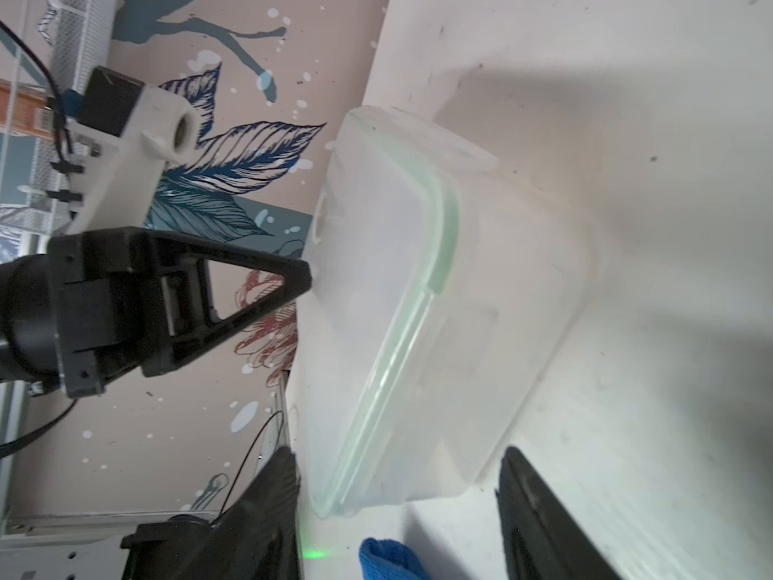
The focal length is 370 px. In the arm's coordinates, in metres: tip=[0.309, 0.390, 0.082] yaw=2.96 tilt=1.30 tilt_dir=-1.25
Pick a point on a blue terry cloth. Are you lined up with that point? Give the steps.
Blue terry cloth: at (382, 565)
Spot straight below the gripper: (581, 475)
Gap right in the image ≈ -0.123 m
Gap up in the image ≈ -0.036 m
Image right, in the arm's axes = (cos(yaw), sin(yaw)) = (cos(2.96), sin(2.96)) = (-0.984, 0.181)
Image up, in the arm's axes = (-sin(yaw), cos(yaw)) = (-0.181, -0.984)
Move = gap right * image right + gap up * image up = -0.123 * (-0.984, 0.181) + (-0.036) * (-0.181, -0.984) = (0.128, 0.013) m
Target = tip + move = (0.309, 0.390) + (0.128, 0.013) = (0.437, 0.403) m
Distance to move = sqrt(0.128^2 + 0.013^2) = 0.129 m
Lined up (within 0.02 m)? 0.129 >= 0.02, so no
